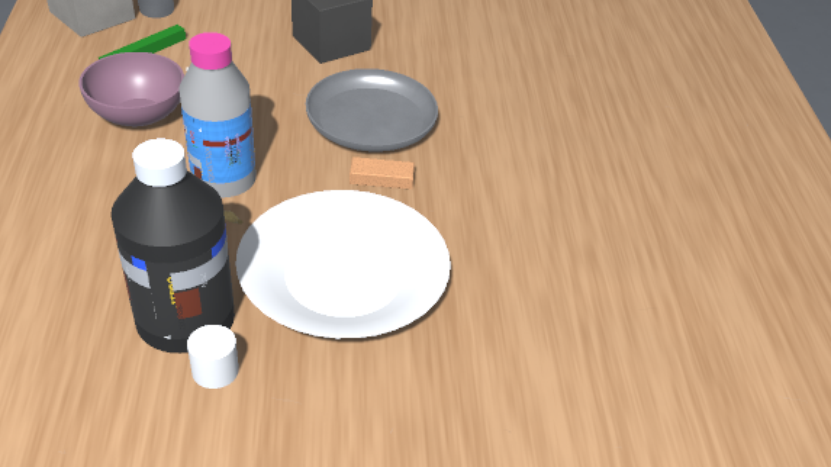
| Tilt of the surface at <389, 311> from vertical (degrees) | 64 |
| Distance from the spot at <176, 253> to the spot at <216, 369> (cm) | 8 |
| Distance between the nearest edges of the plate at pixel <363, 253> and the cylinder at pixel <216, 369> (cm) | 3 |
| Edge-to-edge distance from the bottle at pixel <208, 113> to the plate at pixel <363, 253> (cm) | 5 |
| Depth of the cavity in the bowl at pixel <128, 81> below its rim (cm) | 3 |
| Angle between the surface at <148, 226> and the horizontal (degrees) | 53 |
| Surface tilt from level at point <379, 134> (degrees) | 0 |
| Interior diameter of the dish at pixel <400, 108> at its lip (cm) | 11 |
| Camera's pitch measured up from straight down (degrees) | 48 |
